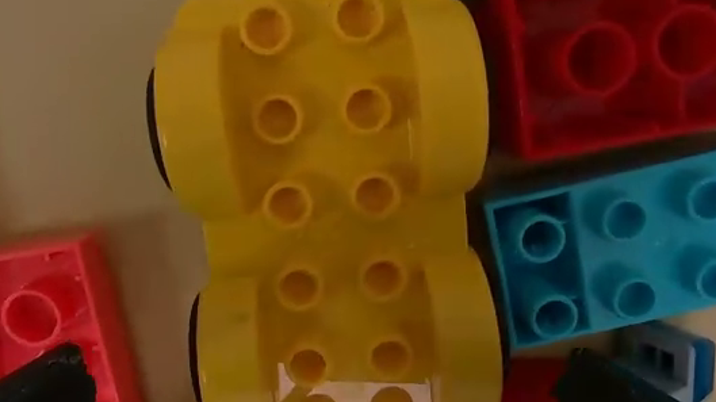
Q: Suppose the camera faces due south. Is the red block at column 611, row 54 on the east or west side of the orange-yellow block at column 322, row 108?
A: west
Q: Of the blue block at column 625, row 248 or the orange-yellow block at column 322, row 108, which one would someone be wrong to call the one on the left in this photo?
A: the blue block
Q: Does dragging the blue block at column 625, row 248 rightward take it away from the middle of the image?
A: yes
